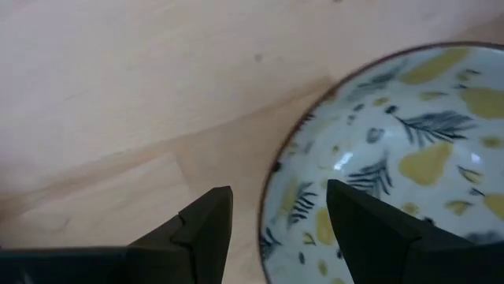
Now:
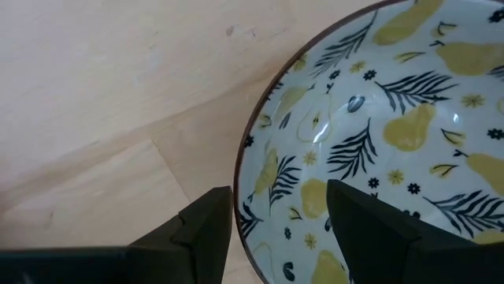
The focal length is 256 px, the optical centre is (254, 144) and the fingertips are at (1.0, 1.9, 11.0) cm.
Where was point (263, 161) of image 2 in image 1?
[285, 186]
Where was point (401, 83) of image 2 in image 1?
[421, 119]
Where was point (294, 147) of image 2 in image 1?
[313, 173]
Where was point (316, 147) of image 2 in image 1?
[333, 174]
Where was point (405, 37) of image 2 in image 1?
[431, 79]
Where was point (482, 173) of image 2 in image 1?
[498, 214]
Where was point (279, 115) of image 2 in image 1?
[303, 143]
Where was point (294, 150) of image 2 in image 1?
[312, 176]
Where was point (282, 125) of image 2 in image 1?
[304, 151]
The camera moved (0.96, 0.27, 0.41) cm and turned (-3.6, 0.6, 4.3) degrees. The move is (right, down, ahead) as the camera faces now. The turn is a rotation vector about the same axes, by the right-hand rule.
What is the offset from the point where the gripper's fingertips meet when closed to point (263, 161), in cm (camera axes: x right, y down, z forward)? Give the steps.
Same point in image 1: (285, 186)
Lens distortion: small
Corrected for the turn = (285, 186) rotated by (3.6, -0.6, -4.3) degrees = (284, 167)
Shift in x = 284 - 263 = 21 px
Pixels from centre = 284 - 254 = 30 px
Depth = (focal length × move right - pixels from centre × move ahead) / shift = (256 × 0.96 - 30 × 0.41) / 21 = (245.76 - 12.3) / 21 = 233.46 / 21 = 11.1 cm
Right of the camera = (x - centre x) × depth / focal length = (263 - 254) × 11.1 / 256 = 0.4 cm
Down from the camera = (y - centre y) × depth / focal length = (161 - 144) × 11.1 / 256 = 0.7 cm
From the fingertips = (right, down, depth) - fingertips = (0.4, 0.7, 11.1) - (1.0, 1.9, 11.0) = (-0.6, -1.2, 0.1) cm
Is that point where the fingertips would close? maybe
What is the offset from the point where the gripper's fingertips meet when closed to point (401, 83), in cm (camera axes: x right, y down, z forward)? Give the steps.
Same point in image 1: (421, 119)
Lens distortion: small
Corrected for the turn = (421, 119) rotated by (3.6, -0.6, -4.3) degrees = (416, 90)
Shift in x = 416 - 401 = 15 px
Pixels from centre = 416 - 254 = 162 px
Depth = (focal length × move right - pixels from centre × move ahead) / shift = (256 × 0.96 - 162 × 0.41) / 15 = (245.76 - 66.42) / 15 = 179.34 / 15 = 12.0 cm
Right of the camera = (x - centre x) × depth / focal length = (401 - 254) × 12.0 / 256 = 6.9 cm
Down from the camera = (y - centre y) × depth / focal length = (83 - 144) × 12.0 / 256 = -2.9 cm
From the fingertips = (right, down, depth) - fingertips = (6.9, -2.9, 12.0) - (1.0, 1.9, 11.0) = (5.9, -4.8, 1.0) cm
Is that point where the fingertips would close? no
